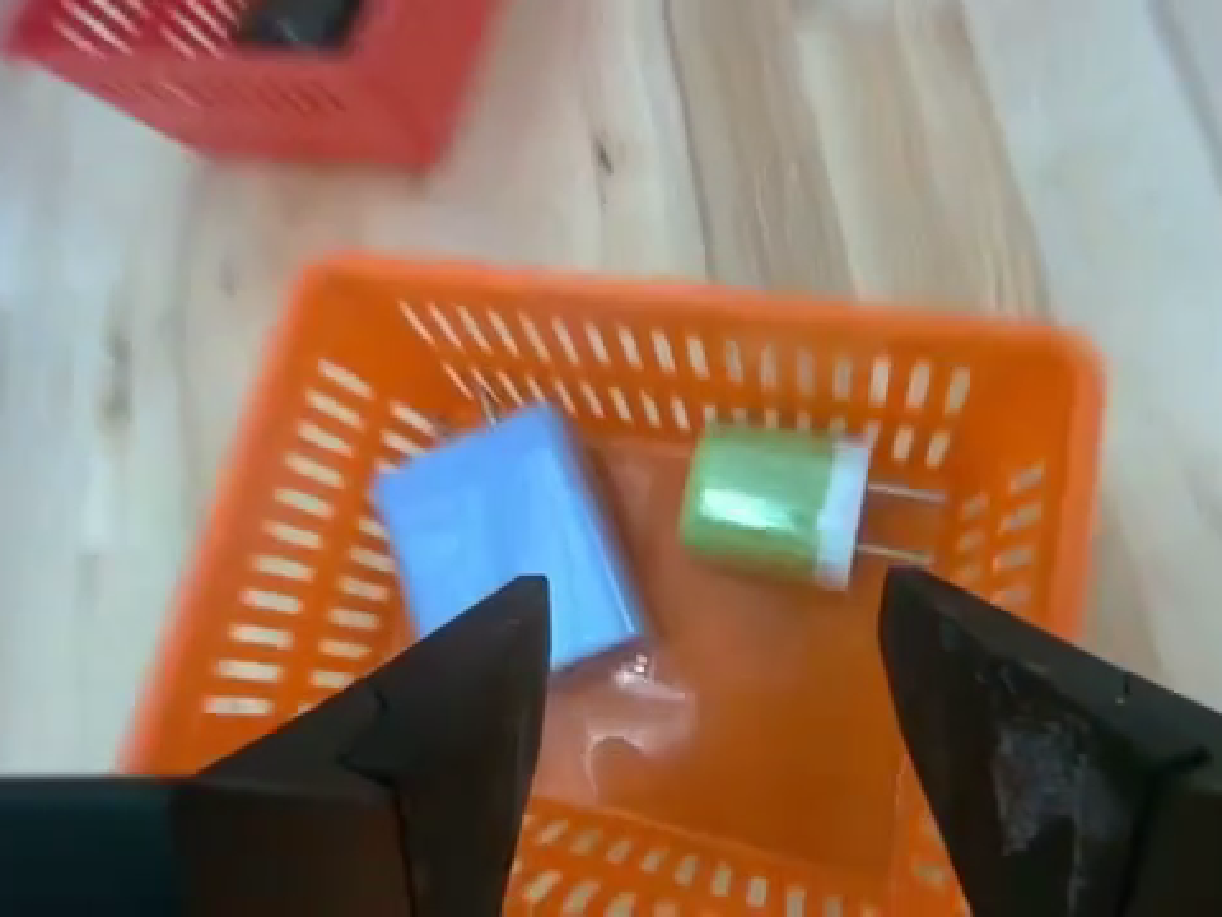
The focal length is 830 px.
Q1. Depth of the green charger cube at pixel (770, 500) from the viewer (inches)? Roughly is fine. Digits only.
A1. 6

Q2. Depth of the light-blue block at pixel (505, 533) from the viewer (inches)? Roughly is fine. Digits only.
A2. 7

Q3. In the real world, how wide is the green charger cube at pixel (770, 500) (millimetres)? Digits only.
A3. 34

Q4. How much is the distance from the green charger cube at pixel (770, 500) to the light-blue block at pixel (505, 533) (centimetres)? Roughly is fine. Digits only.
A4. 6

